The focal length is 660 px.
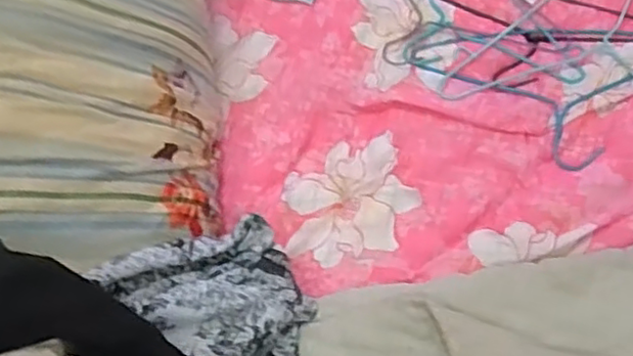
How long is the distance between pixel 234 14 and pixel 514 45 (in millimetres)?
435

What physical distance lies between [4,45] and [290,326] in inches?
17.55

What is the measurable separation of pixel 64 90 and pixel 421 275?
0.475 meters

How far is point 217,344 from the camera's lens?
2.503ft

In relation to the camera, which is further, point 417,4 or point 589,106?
point 417,4

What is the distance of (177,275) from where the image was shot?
2.615 ft

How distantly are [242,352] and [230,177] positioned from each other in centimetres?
27.9

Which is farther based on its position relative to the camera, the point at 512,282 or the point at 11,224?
the point at 512,282

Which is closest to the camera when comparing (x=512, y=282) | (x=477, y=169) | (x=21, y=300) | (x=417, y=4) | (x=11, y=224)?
(x=21, y=300)

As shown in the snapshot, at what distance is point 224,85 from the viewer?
1.037m

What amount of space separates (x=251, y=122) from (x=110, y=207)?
0.277 metres

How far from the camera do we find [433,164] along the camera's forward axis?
0.920m

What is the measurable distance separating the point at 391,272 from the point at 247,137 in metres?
0.295

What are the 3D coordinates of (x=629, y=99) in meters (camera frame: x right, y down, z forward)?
(0.444, -0.113, 0.901)

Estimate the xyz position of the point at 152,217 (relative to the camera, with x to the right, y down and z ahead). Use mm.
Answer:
(-189, 48, 812)

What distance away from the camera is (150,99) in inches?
33.50

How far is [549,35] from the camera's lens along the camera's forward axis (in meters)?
0.988

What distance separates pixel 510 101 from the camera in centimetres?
93.8

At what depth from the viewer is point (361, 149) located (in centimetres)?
95.8

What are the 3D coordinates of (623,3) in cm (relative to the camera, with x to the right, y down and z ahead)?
(46.8, -26.7, 97.9)

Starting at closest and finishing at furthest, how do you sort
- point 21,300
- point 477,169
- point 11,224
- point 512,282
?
point 21,300 < point 11,224 < point 512,282 < point 477,169

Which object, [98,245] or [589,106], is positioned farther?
[589,106]

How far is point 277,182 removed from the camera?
96.0 centimetres
